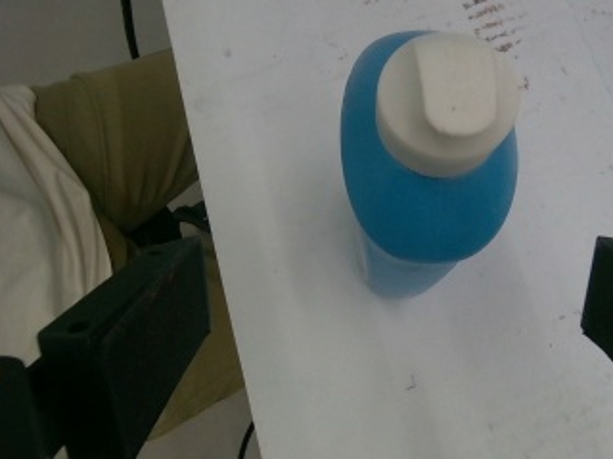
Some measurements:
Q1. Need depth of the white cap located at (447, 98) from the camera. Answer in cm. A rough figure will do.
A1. 9 cm.

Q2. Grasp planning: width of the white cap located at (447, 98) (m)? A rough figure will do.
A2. 0.03 m.

